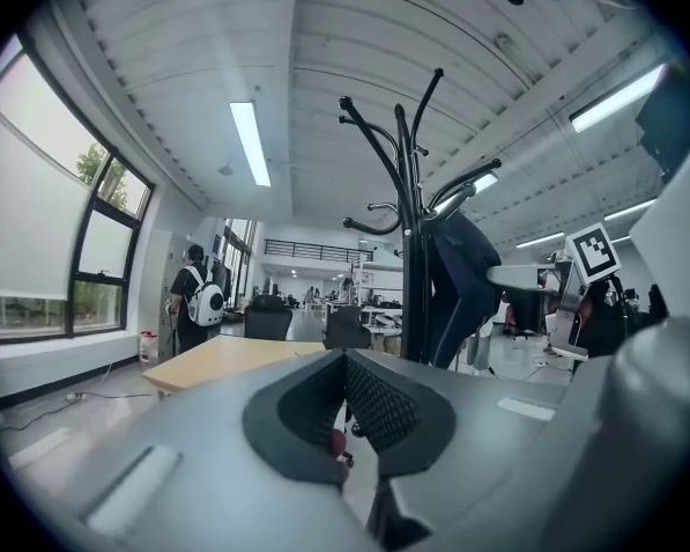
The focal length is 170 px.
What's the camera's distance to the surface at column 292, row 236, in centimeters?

507.9 centimeters

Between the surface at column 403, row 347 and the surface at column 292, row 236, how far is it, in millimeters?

5254 millimeters

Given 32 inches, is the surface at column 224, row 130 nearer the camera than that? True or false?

False

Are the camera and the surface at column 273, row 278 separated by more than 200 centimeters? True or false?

True

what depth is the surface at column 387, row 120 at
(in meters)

1.290 meters

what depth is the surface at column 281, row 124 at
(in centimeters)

122.9 centimeters

